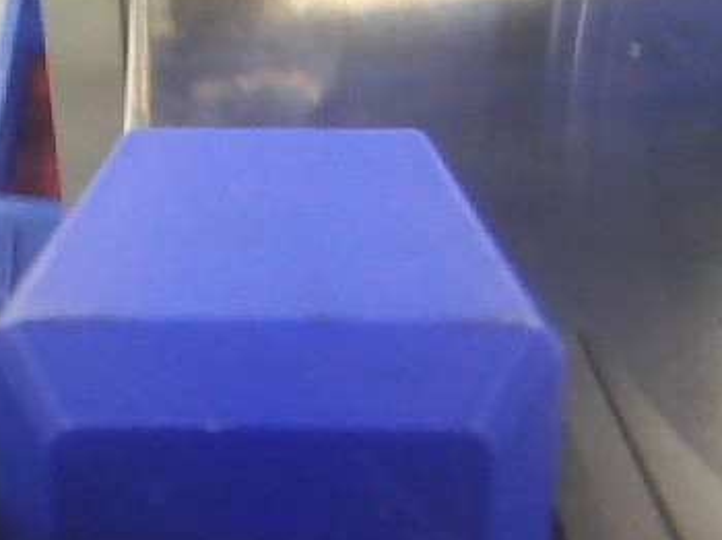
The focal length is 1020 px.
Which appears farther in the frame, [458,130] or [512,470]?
[458,130]

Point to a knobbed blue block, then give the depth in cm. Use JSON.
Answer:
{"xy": [265, 262], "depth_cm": 8.8}

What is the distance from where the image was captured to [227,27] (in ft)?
1.62

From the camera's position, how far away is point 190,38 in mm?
483

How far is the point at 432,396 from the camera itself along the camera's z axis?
7.3 cm

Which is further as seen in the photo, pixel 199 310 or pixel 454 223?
pixel 454 223

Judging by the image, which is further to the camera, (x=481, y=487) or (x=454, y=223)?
(x=454, y=223)

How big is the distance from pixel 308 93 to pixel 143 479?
15.84 inches

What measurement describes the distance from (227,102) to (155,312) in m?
0.38

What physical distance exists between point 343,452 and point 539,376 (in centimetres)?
1.6

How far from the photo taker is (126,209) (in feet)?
0.34

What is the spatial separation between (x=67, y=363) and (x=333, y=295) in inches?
0.85

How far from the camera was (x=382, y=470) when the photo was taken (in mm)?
72

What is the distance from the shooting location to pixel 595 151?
46.0 centimetres

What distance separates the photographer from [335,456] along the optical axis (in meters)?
0.07

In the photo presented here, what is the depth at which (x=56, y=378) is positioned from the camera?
0.07m

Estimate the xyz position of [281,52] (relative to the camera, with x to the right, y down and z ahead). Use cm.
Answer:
(-3.8, -10.4, 48.3)

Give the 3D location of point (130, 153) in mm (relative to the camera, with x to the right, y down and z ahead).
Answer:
(-29, -15, 127)
